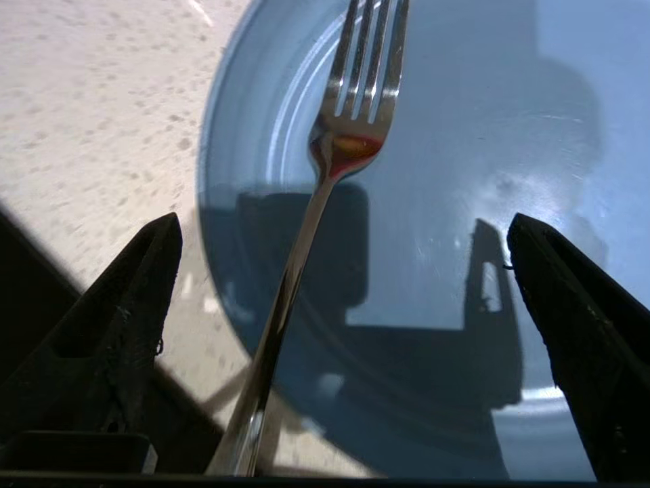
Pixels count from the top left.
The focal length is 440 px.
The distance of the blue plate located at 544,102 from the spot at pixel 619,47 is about 3 centimetres.
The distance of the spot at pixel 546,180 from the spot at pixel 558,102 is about 3 centimetres.
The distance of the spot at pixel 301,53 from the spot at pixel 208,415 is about 15 centimetres.
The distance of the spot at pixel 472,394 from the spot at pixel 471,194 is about 7 centimetres.
